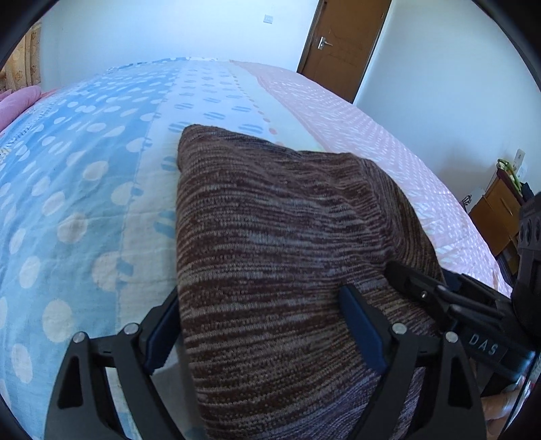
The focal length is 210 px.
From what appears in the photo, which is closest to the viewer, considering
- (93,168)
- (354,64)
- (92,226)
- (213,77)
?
(92,226)

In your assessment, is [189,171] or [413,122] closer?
[189,171]

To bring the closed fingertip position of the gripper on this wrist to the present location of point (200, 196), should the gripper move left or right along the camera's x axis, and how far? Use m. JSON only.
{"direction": "left", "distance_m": 0.035}

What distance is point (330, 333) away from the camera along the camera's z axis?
97 millimetres

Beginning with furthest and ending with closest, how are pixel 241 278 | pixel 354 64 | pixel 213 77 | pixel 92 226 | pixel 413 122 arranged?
pixel 354 64 > pixel 413 122 > pixel 213 77 > pixel 92 226 > pixel 241 278

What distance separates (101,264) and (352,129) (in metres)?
0.476

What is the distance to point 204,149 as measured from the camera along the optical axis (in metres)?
0.139

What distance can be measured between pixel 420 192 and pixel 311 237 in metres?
0.288

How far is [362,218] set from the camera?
0.538 feet

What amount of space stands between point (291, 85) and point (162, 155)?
567 millimetres

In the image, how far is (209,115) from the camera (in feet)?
0.869

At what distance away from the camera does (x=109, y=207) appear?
13.5 cm

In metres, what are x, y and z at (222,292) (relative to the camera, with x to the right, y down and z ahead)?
(-0.018, 0.026, 0.084)

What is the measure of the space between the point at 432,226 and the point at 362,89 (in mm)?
2729

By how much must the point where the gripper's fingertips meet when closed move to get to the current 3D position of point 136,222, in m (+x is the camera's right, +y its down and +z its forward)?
(-0.095, -0.042, 0.003)

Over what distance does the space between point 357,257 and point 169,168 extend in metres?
0.181

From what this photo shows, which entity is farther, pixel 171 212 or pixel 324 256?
pixel 171 212

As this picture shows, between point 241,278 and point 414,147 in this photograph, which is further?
point 414,147

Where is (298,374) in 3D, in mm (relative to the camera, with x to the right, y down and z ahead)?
(15, 65, 77)

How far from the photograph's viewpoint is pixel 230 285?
0.285ft

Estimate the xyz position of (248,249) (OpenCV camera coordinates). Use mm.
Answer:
(-8, 9, 100)

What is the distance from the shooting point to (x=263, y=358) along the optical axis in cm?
7.6

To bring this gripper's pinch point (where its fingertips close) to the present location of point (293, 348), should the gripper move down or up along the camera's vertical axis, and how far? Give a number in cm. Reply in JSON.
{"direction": "down", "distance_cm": 1.9}

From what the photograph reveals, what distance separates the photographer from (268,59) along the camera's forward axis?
156.7cm

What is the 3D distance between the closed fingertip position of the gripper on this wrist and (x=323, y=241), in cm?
4.8

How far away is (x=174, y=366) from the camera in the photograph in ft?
0.273

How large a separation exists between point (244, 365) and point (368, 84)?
2.929m
